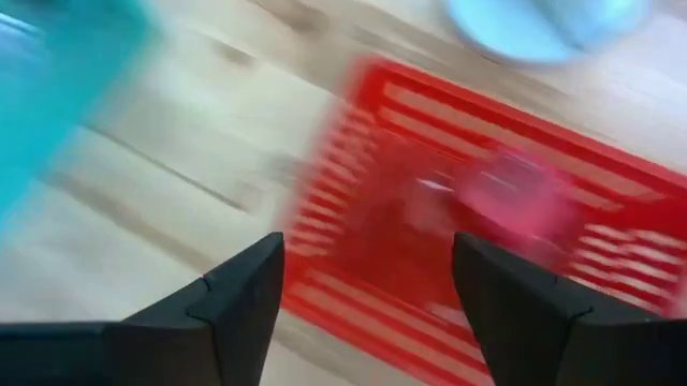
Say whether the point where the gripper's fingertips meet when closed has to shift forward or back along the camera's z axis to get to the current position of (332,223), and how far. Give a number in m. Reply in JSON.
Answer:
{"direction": "forward", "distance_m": 0.090}

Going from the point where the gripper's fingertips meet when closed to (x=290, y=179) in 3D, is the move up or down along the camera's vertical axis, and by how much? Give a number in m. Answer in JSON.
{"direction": "up", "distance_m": 0.025}

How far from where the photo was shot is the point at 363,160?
0.200m

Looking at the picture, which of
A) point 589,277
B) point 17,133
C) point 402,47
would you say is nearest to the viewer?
point 589,277

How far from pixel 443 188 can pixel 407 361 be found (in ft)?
0.315

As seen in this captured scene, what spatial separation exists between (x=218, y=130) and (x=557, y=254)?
7.90 inches

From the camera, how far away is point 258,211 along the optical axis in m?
0.205

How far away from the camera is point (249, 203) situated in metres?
0.206

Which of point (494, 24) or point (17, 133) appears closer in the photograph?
point (494, 24)

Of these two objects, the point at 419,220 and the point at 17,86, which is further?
the point at 17,86

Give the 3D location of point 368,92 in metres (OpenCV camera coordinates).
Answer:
(0.016, -0.057, 0.204)

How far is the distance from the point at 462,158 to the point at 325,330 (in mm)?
122

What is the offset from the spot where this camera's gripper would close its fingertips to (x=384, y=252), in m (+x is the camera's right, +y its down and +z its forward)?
(0.013, 0.016, 0.085)

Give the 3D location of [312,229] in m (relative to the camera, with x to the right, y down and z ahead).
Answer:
(-0.016, 0.022, 0.200)

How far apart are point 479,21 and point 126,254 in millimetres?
246

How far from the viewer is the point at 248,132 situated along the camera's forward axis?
8.29 inches

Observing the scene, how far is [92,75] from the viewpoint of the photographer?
0.225 m

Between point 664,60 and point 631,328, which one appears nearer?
point 631,328

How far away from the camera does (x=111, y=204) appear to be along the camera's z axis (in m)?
0.216

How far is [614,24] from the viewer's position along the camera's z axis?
18.4 cm

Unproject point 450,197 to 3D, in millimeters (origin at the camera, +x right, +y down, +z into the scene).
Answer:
(60, 4, 192)

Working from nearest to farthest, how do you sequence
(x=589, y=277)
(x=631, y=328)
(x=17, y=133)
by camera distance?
1. (x=631, y=328)
2. (x=589, y=277)
3. (x=17, y=133)

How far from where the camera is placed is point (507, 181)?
0.168 metres

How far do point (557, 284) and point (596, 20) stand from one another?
173 mm

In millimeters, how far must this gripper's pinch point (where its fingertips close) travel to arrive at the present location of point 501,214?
87

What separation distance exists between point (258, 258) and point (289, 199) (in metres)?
0.120

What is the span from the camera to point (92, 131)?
0.728 ft
